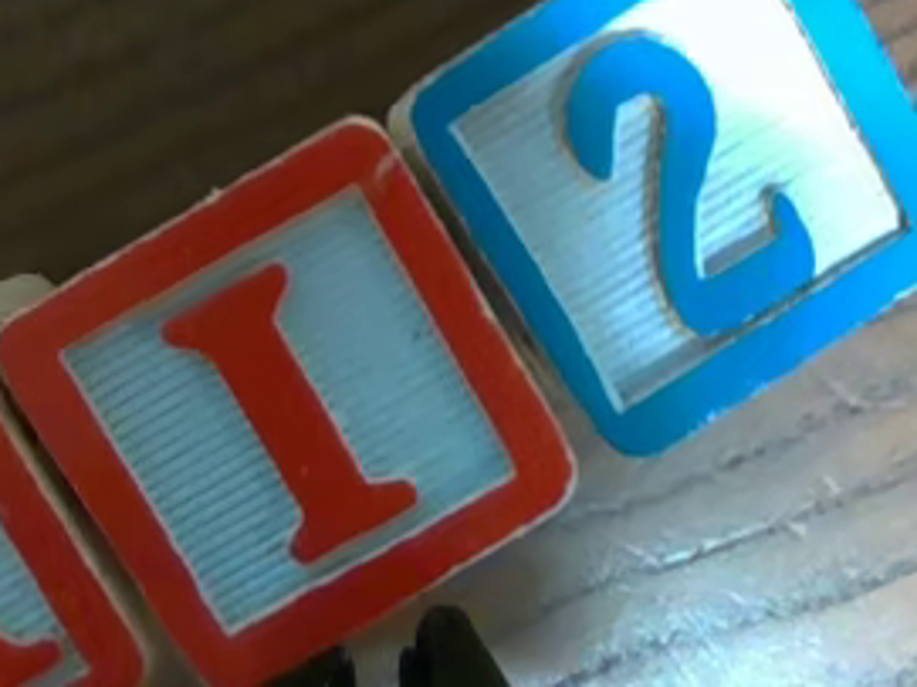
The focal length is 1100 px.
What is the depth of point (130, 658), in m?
0.074
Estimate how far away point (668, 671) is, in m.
0.108
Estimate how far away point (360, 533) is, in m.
0.074
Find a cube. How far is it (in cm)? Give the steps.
Position in the image: (675, 143)
Edges: (505, 290), (880, 47)
Span in pixels = sqrt((880 - 505)^2 + (290 - 47)^2) = 447 px
True span ≈ 2.9 cm
Depth = focal length * true span / span in pixels = 1100 * 2.9 / 447 = 7.1 cm
